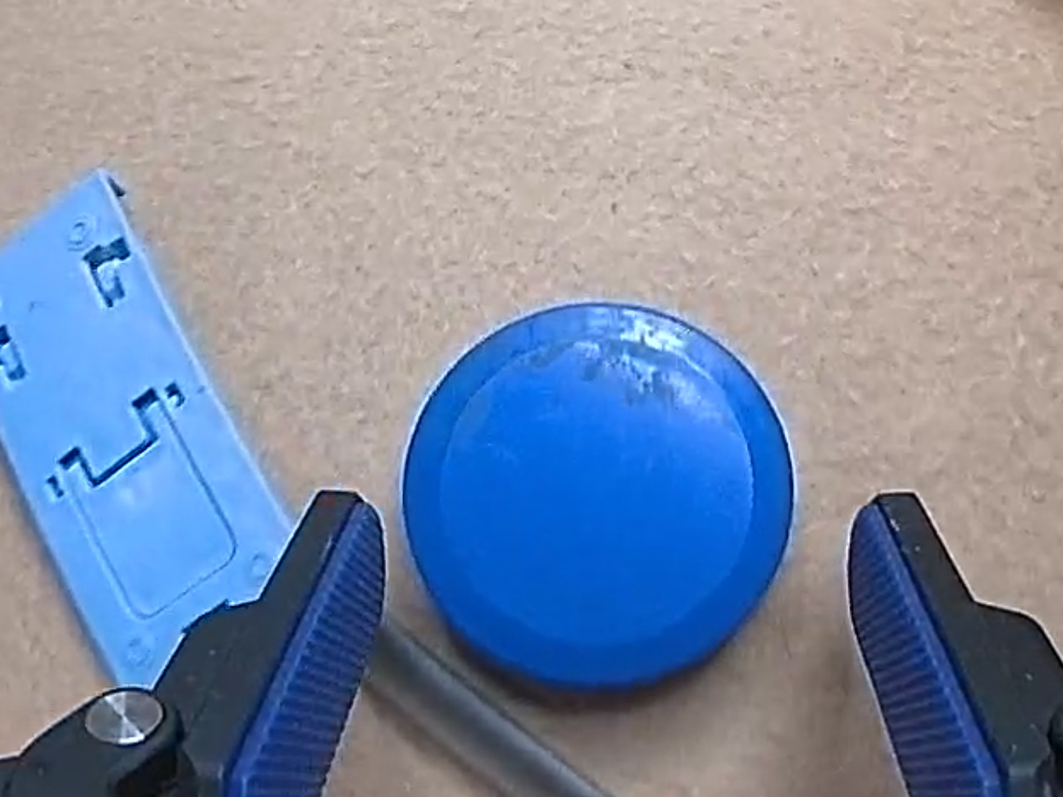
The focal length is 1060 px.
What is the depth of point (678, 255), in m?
0.154
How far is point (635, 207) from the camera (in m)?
0.157
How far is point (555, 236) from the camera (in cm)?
15.6
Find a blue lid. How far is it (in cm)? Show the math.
Pixel: (592, 487)
Edges: (401, 497), (792, 497)
Span in pixels = 792 − 401 = 391 px
Actual span ≈ 4.9 cm
Distance from the camera = focal length × actual span / span in pixels = 1060 × 4.9 / 391 = 13.3 cm
